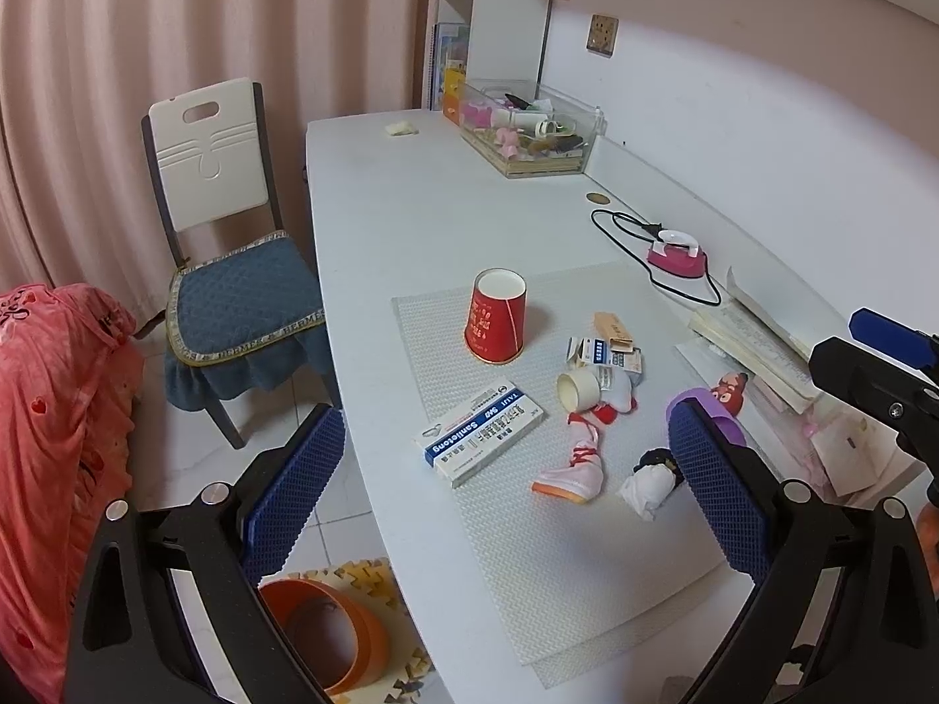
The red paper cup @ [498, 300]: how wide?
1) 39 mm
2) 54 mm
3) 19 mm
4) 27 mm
2
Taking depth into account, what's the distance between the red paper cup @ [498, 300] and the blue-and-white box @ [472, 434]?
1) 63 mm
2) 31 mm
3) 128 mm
3
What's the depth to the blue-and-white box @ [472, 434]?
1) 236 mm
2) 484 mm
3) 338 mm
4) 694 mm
3
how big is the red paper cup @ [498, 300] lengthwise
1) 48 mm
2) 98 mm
2
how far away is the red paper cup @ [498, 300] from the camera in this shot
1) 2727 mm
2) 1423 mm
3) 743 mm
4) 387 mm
4
